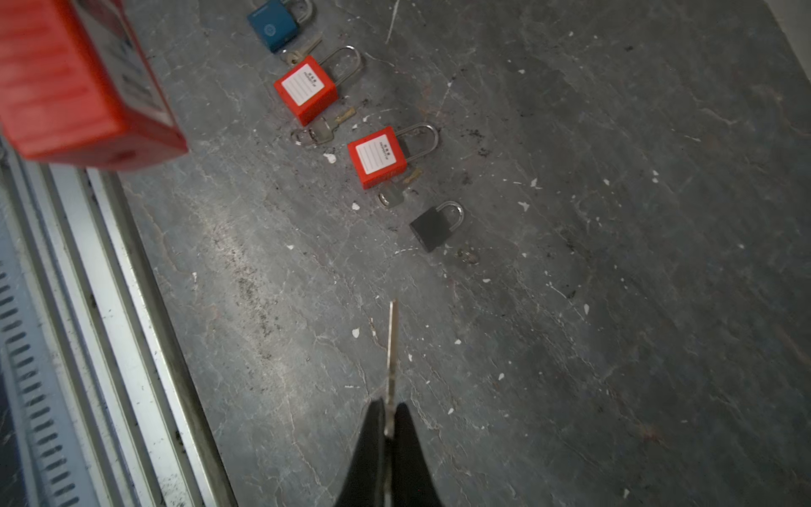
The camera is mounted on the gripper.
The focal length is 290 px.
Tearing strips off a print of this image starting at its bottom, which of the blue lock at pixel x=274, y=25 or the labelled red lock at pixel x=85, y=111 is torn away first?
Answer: the labelled red lock
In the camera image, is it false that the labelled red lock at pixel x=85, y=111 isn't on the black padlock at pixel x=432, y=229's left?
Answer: yes
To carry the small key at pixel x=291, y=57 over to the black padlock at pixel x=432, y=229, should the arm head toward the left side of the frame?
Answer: no
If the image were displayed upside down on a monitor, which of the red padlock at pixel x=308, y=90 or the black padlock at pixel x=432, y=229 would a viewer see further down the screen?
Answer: the red padlock
